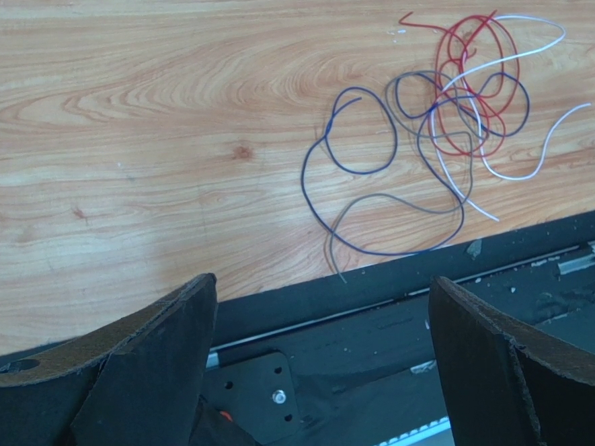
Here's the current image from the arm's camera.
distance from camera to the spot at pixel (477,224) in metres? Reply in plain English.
0.425 metres.
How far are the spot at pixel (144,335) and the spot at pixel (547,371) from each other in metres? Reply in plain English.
Estimated: 0.077 metres.
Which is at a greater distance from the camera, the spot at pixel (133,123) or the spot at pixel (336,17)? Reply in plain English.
It would be the spot at pixel (336,17).
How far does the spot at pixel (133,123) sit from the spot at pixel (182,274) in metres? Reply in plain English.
Around 0.123 metres, point to point.
